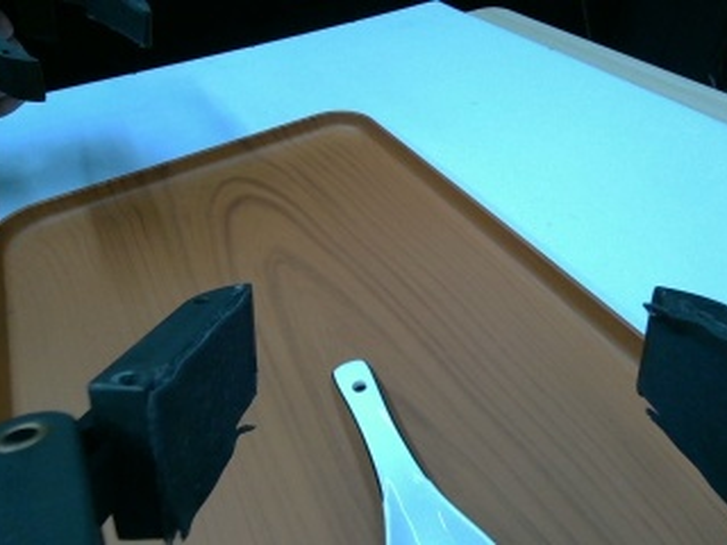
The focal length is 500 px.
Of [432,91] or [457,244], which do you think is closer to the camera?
[457,244]

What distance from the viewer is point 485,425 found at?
0.684 ft

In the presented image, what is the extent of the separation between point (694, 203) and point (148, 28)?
1.187 ft

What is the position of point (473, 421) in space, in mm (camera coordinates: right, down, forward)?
(48, 64, 210)

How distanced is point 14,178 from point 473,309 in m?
0.365

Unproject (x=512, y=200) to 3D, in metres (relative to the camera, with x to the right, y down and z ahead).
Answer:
(0.099, -0.048, 0.322)

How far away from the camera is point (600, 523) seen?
0.175 m

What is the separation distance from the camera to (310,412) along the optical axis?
0.222 meters

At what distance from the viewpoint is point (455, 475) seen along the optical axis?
0.194 meters

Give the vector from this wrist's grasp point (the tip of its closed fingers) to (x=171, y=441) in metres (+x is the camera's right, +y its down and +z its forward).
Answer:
(-0.043, 0.016, -0.044)

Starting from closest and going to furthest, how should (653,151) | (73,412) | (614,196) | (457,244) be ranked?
(73,412) → (457,244) → (614,196) → (653,151)

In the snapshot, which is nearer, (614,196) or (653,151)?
(614,196)

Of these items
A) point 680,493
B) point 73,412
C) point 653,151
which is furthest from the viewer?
point 653,151

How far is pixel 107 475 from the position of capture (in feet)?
0.217

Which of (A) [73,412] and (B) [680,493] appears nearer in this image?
(B) [680,493]

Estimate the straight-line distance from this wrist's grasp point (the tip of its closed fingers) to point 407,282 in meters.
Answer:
0.162

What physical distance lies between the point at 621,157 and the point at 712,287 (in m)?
0.131

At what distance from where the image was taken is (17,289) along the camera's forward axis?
0.983 ft

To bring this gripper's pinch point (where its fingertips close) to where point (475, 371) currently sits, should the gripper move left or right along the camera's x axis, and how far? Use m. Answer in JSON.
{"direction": "right", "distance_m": 0.036}

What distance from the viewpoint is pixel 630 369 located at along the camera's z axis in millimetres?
219

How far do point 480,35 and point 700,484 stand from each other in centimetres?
49.3

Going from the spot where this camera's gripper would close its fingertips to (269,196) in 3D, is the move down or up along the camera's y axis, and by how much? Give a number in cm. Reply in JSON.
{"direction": "up", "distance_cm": 5.9}

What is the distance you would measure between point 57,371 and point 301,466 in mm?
138

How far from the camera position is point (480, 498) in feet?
0.614

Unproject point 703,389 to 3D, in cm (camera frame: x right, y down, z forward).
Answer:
(5.5, 1.9, 7.6)

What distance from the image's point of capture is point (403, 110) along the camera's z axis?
1.391ft
